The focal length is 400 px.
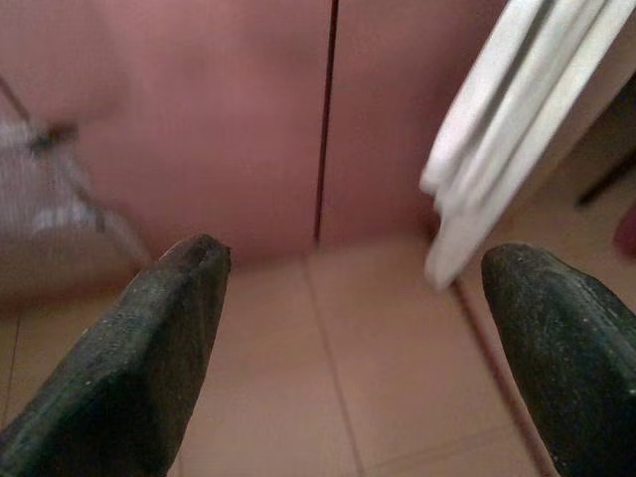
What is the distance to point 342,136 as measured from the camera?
55.3 cm

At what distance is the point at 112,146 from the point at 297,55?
240mm

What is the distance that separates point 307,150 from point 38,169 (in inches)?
12.97

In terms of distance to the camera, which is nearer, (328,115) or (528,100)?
(528,100)

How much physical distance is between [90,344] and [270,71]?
0.43m

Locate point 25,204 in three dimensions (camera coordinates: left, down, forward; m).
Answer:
(0.367, -0.037, 0.503)

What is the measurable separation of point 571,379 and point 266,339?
77.3 centimetres

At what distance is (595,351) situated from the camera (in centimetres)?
6.1

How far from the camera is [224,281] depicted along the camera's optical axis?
9.8cm

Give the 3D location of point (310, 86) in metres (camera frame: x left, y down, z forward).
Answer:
(0.006, -0.173, 0.469)

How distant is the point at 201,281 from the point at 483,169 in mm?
480

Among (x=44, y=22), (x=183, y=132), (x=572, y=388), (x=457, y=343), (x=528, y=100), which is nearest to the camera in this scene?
(x=572, y=388)

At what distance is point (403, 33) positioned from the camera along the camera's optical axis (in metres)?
0.44

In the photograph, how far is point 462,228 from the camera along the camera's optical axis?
632 millimetres

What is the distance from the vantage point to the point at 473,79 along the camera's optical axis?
0.41 meters

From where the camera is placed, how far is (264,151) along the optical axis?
0.54m

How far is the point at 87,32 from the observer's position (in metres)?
0.36

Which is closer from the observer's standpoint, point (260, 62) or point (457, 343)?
point (260, 62)

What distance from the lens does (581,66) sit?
37.7 cm

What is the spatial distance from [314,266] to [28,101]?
593 millimetres

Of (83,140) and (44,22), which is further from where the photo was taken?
(83,140)

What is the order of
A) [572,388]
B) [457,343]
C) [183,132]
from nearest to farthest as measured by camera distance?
[572,388] → [183,132] → [457,343]

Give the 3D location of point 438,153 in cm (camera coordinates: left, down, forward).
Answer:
(-15.1, -9.8, 48.8)
